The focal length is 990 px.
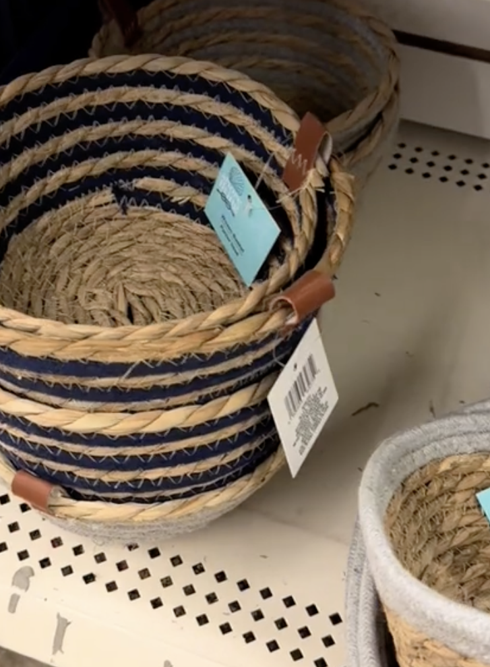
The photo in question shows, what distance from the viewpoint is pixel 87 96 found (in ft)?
2.51

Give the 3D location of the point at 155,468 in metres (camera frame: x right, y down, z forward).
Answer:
(-0.06, 0.09, 0.63)

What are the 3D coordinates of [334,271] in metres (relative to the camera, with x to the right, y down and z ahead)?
(0.05, -0.04, 0.60)

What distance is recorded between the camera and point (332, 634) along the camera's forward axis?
72 centimetres

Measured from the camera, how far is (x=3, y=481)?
689 millimetres

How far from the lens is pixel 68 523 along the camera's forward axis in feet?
2.27

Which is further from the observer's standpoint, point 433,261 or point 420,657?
point 433,261

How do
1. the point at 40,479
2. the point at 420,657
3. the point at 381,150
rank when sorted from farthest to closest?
the point at 381,150 → the point at 40,479 → the point at 420,657

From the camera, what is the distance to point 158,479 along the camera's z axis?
64 centimetres

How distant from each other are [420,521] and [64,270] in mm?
358

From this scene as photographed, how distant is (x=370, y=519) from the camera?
21.1 inches

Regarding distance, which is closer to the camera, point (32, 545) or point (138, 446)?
point (138, 446)

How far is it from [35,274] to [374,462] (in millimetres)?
354

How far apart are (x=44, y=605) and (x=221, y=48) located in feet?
1.83

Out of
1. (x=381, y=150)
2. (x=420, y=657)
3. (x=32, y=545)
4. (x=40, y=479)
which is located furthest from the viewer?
(x=381, y=150)

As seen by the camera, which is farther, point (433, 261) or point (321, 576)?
point (433, 261)

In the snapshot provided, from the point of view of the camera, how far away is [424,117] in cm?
105

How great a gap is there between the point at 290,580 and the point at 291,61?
1.71 ft

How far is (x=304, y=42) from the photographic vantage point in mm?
969

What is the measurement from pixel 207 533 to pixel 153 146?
0.32 meters

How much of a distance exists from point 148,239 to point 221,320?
0.32m

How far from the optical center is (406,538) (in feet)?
2.06

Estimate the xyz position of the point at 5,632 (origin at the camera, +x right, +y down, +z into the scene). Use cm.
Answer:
(-18, 23, 75)
